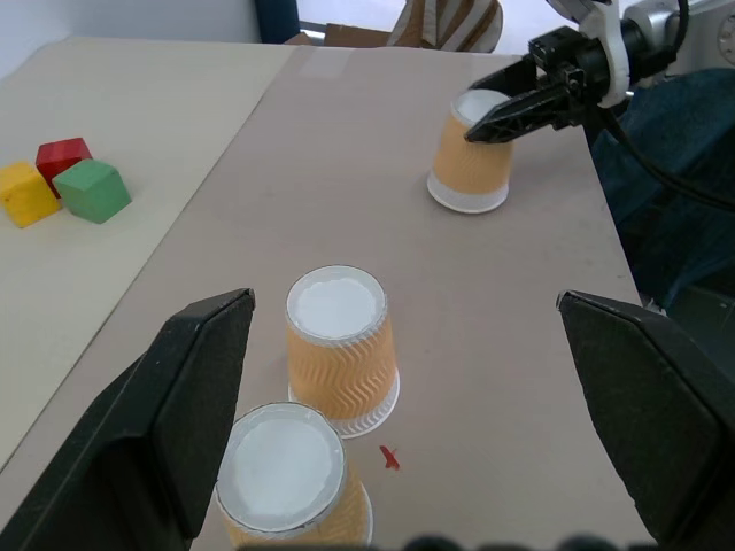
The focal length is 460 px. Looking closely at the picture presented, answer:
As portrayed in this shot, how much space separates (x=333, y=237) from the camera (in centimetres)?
39.6

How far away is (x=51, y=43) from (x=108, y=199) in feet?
1.845

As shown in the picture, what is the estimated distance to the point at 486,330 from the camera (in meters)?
0.324

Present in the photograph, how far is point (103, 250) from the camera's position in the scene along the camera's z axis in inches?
15.41

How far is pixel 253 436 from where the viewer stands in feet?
0.605

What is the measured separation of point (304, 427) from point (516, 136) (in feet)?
0.919

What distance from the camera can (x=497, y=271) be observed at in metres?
0.363

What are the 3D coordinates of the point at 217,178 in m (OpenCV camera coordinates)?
(-0.154, -0.101, 0.465)

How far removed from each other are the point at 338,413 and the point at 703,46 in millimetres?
366

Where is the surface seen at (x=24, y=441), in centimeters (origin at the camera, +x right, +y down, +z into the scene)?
(-20.8, 10.0, 27.3)

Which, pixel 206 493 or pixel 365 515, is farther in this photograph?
pixel 365 515

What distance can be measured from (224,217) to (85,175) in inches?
5.07

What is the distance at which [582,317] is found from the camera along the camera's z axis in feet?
0.299

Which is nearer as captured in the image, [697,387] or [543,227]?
[697,387]

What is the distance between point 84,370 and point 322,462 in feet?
0.721

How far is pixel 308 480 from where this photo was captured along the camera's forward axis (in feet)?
0.562

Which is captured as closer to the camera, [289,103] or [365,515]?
[365,515]

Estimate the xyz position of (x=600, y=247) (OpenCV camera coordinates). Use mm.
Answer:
(195, -25, 380)

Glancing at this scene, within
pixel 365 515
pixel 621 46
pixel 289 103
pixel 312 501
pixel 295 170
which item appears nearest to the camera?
pixel 312 501

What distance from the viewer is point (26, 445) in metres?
0.271

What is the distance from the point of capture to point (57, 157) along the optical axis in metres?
0.430

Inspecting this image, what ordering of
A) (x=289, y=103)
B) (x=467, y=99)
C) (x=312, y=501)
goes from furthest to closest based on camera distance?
1. (x=289, y=103)
2. (x=467, y=99)
3. (x=312, y=501)

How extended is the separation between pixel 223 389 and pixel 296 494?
0.106 meters
